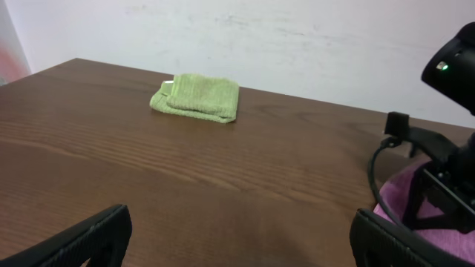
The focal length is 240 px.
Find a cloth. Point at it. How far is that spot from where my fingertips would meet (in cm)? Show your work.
Where the fingertips would meet: at (237, 218), depth ≈ 9.5 cm
Cloth: at (200, 96), depth ≈ 48.2 cm
Ahead = object depth - fingertip depth = 48.2 - 9.5 = 38.7 cm
Right of the fingertips ≈ -7.7 cm
Down from the fingertips ≈ -10.7 cm
Straight-line distance = √(ahead² + right² + down²) = √(38.7² + (-7.7)² + (-10.7)²) = 40.9 cm
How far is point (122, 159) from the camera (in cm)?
35.1
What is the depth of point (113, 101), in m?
0.486
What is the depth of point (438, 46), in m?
0.523
